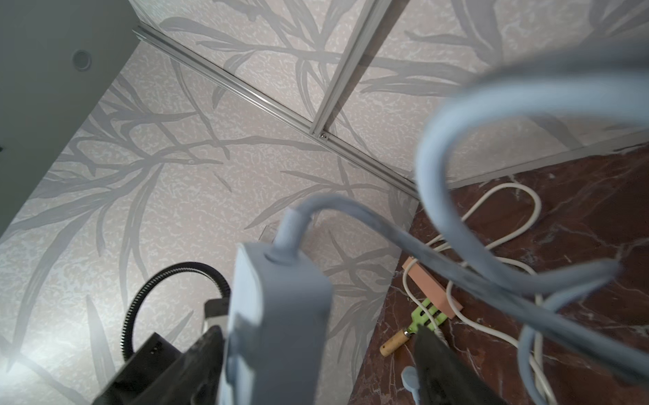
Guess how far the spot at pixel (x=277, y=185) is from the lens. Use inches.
Roughly 27.1 in.

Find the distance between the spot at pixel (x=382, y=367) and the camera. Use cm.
Roughly 56.6 cm.

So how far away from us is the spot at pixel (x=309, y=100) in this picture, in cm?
Roughly 61.5 cm.

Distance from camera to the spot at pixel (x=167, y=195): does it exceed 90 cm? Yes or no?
No.

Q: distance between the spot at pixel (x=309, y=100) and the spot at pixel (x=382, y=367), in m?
Roughly 0.649 m.

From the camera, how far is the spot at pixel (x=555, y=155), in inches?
Roughly 16.7 in.

